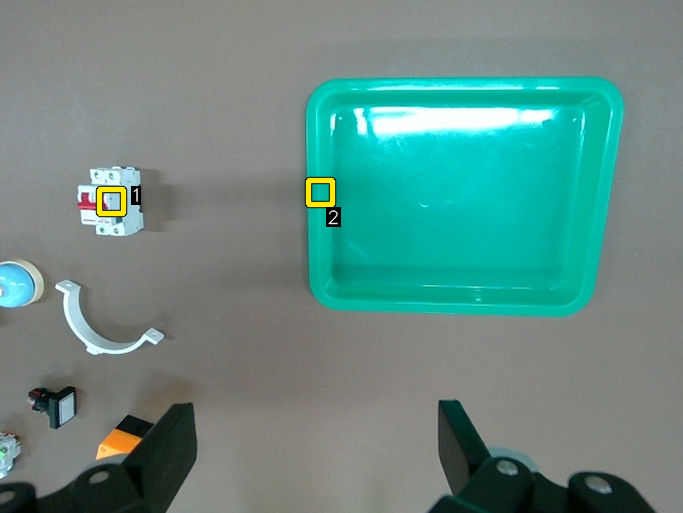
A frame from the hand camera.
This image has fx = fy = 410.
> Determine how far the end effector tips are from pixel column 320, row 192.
339 mm
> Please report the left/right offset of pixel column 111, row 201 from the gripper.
248 mm to the left
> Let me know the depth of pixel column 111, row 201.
461 mm
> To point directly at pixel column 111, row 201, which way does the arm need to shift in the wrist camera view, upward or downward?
Up
